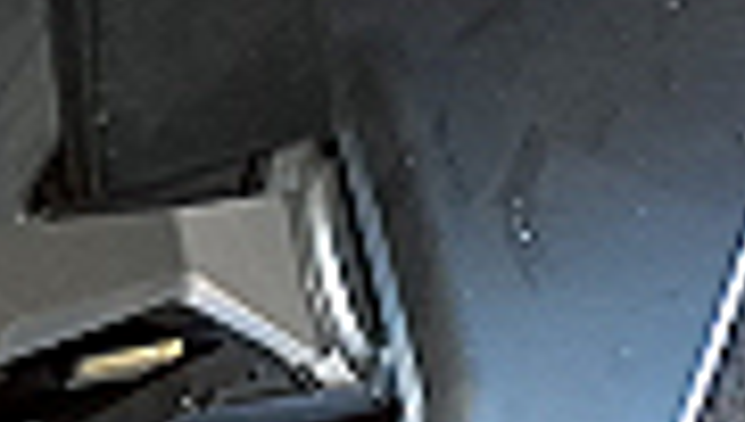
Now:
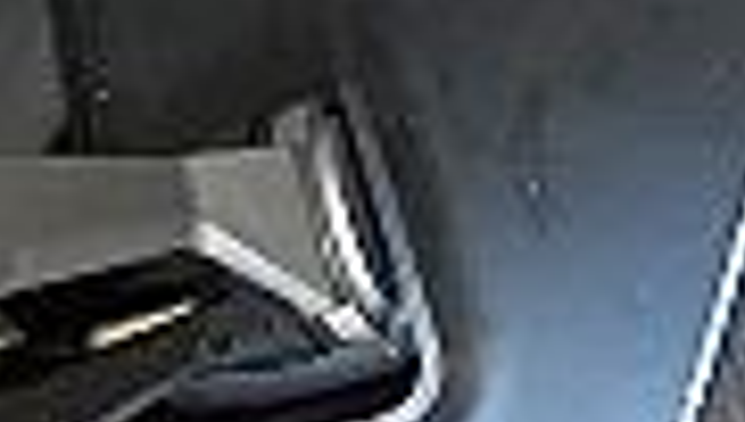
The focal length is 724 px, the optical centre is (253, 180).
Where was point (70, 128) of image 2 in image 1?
[64, 150]
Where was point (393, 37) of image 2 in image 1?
[392, 78]
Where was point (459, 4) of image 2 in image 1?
[460, 49]
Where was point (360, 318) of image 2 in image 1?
[343, 366]
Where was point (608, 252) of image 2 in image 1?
[596, 308]
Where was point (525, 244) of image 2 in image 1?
[514, 294]
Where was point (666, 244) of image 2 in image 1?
[654, 303]
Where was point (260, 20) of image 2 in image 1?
[261, 50]
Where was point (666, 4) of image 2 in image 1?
[666, 63]
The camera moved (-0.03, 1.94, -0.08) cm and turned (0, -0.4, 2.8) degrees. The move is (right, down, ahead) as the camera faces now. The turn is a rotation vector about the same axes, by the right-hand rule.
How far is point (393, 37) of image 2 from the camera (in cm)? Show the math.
Same point in image 1: (392, 78)
Lens distortion: small
Corrected for the turn = (392, 78) rotated by (0, 0.4, -2.8) degrees = (392, 71)
Parallax in y = 71 − 37 = 34 px
Pixels from centre = 71 − 180 = -109 px
Depth = (focal length × move down − pixels from centre × move ahead) / parallax = (724 × 1.94 − (-109) × (-0.08)) / 34 = (1404.56 − 8.72) / 34 = 1395.84 / 34 = 41.1 cm
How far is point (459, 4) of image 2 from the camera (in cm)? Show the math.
Same point in image 1: (460, 49)
Lens distortion: small
Corrected for the turn = (460, 49) rotated by (0, 0.4, -2.8) degrees = (459, 39)
Parallax in y = 39 − 4 = 35 px
Pixels from centre = 39 − 180 = -141 px
Depth = (focal length × move down − pixels from centre × move ahead) / parallax = (724 × 1.94 − (-141) × (-0.08)) / 35 = (1404.56 − 11.28) / 35 = 1393.28 / 35 = 39.8 cm
